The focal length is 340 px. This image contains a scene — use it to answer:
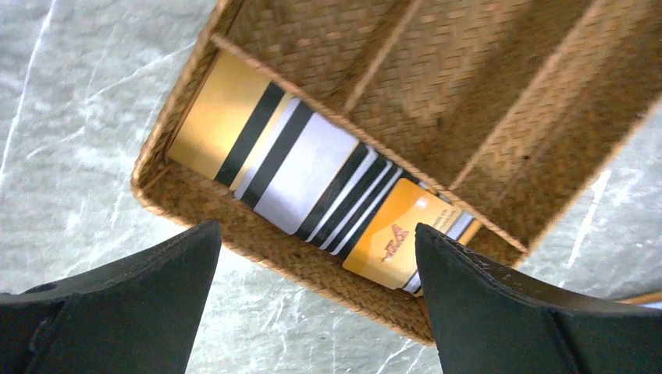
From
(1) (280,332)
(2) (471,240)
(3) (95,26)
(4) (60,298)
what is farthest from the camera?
(1) (280,332)

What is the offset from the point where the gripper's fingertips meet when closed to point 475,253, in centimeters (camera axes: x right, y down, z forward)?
(5.2, 0.3, -4.4)

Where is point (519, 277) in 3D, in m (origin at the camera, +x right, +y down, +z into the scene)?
(0.049, 0.023, 0.087)

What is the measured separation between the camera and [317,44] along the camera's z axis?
0.231m

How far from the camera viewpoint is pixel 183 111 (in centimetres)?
22.8

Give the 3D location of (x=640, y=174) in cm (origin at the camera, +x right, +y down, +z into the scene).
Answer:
(28.2, -1.3, 30.2)

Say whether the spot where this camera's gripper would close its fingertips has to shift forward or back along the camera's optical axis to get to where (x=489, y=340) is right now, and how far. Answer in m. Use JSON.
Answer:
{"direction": "back", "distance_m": 0.070}

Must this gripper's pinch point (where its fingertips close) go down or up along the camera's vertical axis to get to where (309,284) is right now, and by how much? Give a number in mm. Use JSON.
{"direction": "down", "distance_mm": 48}

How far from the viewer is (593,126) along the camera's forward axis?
0.250 metres

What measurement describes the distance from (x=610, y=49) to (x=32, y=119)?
1.384 ft

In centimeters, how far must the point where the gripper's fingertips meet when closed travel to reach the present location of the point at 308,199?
11.3

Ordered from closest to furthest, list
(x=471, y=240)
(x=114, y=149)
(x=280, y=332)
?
(x=114, y=149) < (x=471, y=240) < (x=280, y=332)

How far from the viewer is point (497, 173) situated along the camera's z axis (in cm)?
28.2

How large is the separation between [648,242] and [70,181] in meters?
0.514

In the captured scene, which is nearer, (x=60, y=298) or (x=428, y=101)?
(x=60, y=298)

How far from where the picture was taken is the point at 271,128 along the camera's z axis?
24.3cm

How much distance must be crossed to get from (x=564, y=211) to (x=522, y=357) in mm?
217

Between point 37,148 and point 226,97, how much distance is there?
0.445ft

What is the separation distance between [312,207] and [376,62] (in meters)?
0.121

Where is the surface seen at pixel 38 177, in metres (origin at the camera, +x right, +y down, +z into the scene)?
(-0.207, -0.008, 0.237)

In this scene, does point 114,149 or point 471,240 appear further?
point 471,240

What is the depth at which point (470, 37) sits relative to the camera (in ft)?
0.790

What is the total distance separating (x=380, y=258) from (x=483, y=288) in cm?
19.3

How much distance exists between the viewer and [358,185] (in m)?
0.262

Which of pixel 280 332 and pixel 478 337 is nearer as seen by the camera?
pixel 478 337

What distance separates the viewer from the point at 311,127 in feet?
0.808

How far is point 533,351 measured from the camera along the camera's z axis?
0.063m
